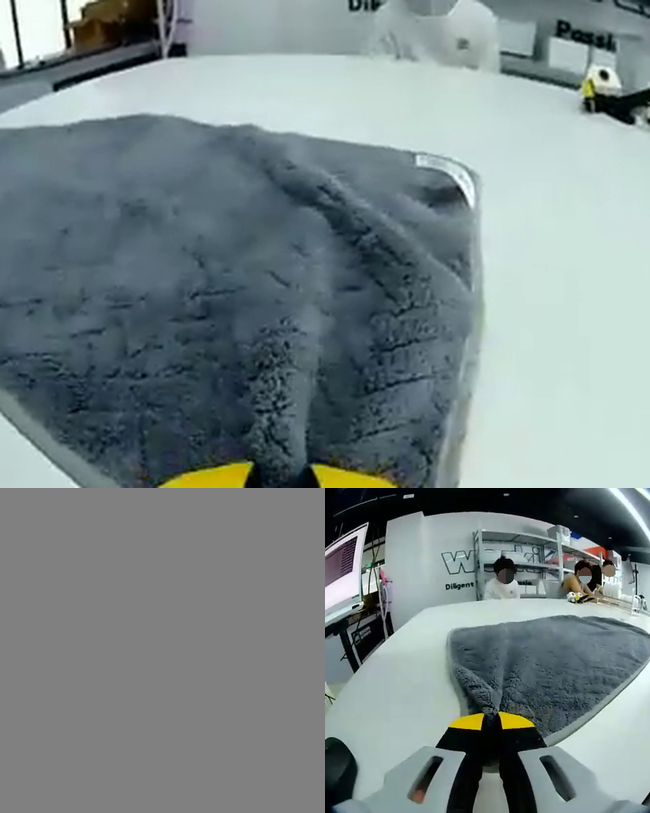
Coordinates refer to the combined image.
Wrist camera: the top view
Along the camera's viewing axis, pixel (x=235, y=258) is 20.7 centimetres out.
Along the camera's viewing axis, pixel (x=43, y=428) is 12.3 centimetres out.
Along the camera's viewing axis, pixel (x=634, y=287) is 20.7 centimetres out.
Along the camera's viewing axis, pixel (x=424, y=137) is 41.7 centimetres out.
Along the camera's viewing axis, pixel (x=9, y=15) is 368.3 centimetres out.
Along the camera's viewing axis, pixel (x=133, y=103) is 60.2 centimetres out.
